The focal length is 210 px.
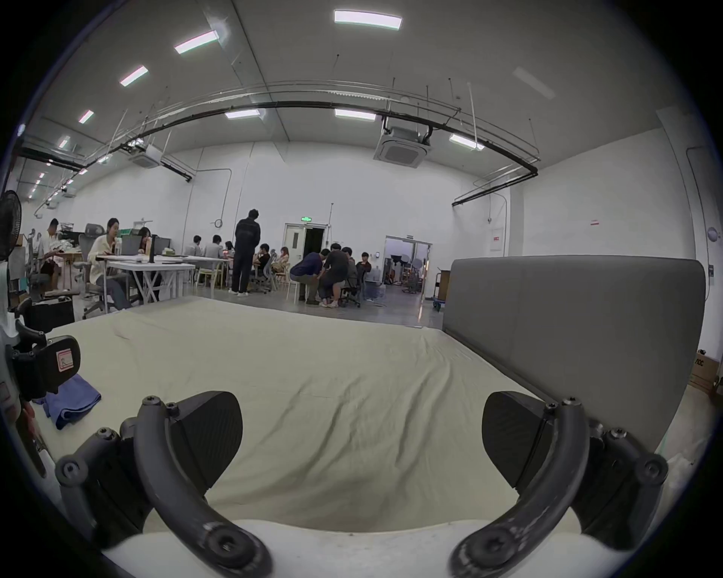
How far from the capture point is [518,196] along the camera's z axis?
20.092ft

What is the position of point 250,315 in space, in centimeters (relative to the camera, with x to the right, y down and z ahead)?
(-67.9, 16.2, 119.2)

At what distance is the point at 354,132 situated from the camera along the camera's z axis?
585.0 centimetres

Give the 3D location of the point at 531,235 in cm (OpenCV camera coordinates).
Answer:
(603.9, -192.3, 589.4)

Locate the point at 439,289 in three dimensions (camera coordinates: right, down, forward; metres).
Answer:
(2.156, 0.024, 5.666)

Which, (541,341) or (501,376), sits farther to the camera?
(501,376)

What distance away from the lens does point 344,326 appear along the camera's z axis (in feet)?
4.180

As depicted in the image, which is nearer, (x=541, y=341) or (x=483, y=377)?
(x=541, y=341)

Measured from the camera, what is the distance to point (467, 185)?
7.147 m

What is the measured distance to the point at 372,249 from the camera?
7191 millimetres

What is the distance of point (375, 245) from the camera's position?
7.187 metres

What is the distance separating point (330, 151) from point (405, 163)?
4.009 meters

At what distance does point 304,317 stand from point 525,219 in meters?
8.500

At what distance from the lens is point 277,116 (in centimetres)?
485.2

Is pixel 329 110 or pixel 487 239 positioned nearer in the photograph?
pixel 329 110

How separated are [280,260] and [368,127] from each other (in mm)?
4975

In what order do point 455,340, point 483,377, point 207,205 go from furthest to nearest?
point 207,205 → point 455,340 → point 483,377

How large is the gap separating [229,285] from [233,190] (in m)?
4.125

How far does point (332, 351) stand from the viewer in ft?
2.811

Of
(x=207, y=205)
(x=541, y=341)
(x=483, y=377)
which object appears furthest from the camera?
(x=207, y=205)

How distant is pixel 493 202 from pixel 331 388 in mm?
9199

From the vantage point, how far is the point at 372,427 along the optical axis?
428 millimetres

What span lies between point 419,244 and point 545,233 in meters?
4.584
